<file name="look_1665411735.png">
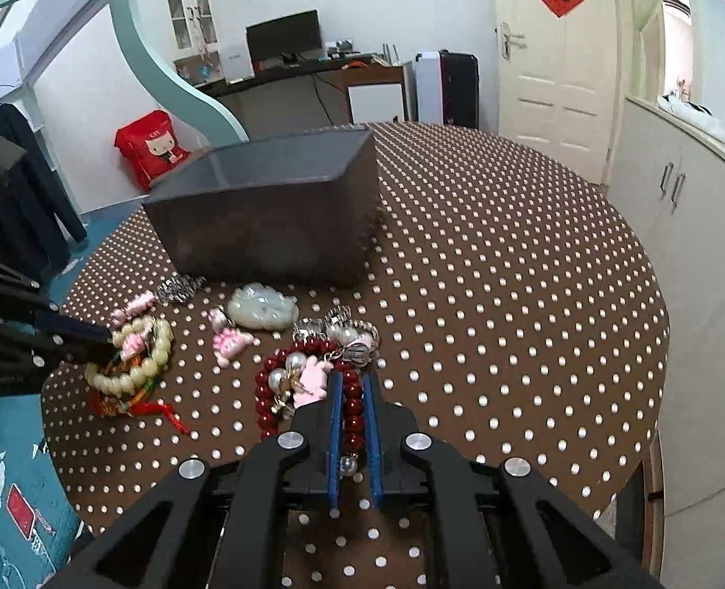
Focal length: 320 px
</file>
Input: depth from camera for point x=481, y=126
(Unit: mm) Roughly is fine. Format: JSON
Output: {"value_mm": 1844}
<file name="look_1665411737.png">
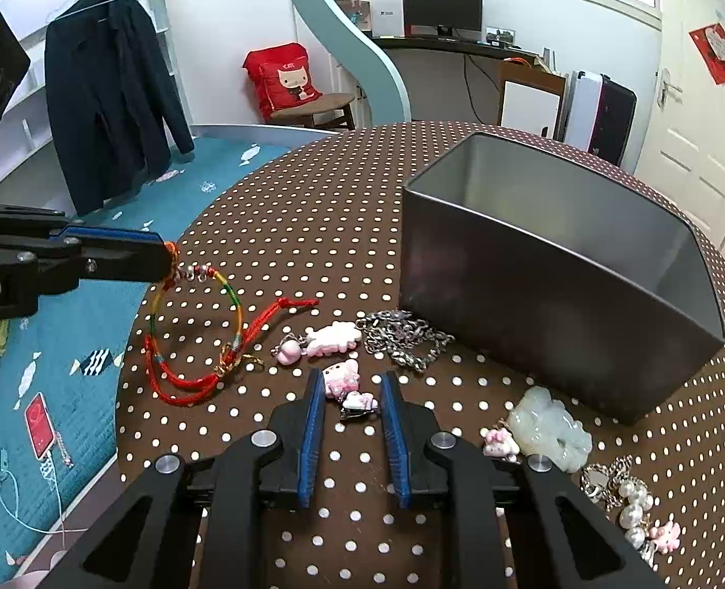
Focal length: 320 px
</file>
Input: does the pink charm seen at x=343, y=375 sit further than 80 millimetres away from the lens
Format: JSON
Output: {"value": true}
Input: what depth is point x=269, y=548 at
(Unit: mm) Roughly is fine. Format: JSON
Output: {"value_mm": 86}
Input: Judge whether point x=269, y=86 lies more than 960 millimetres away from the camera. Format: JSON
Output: {"value": true}
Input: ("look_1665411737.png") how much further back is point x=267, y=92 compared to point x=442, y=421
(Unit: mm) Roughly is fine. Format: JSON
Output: {"value_mm": 1312}
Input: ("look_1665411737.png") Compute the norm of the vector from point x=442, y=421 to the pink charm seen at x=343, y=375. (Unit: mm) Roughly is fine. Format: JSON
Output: {"value_mm": 46}
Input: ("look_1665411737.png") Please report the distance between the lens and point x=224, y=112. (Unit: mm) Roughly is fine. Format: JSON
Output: {"value_mm": 1413}
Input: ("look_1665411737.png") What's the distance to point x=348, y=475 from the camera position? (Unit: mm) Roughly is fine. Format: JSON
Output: {"value_mm": 108}
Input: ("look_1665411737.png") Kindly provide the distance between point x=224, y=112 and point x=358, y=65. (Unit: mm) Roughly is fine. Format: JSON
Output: {"value_mm": 1144}
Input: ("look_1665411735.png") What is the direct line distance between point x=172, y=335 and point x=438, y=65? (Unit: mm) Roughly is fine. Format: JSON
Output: {"value_mm": 1692}
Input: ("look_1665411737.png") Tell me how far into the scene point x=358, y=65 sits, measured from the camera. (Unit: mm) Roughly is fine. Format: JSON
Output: {"value_mm": 641}
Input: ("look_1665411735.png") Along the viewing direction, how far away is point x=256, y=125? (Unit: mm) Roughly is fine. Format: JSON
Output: {"value_mm": 2168}
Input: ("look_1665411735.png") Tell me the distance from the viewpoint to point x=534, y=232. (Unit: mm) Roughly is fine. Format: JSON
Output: {"value_mm": 209}
